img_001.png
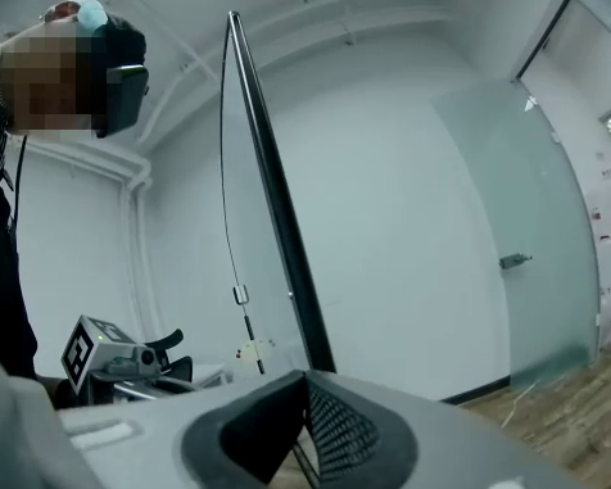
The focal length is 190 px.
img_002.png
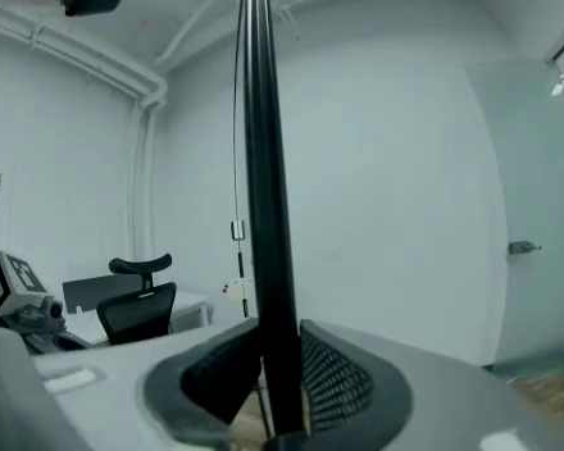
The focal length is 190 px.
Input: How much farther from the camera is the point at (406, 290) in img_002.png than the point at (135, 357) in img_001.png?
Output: 3.3 feet
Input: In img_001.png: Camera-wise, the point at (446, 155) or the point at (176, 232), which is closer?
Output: The point at (446, 155)
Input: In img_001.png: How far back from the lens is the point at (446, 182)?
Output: 4.2 feet
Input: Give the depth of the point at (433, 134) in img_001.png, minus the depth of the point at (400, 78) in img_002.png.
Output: 0.6 feet
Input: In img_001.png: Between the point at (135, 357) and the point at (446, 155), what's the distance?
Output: 6.2 feet
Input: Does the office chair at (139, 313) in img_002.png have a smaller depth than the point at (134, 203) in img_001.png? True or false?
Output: True
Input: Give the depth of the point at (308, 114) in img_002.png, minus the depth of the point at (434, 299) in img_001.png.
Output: 0.7 feet
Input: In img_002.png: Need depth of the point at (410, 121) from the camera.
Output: 3.7 feet
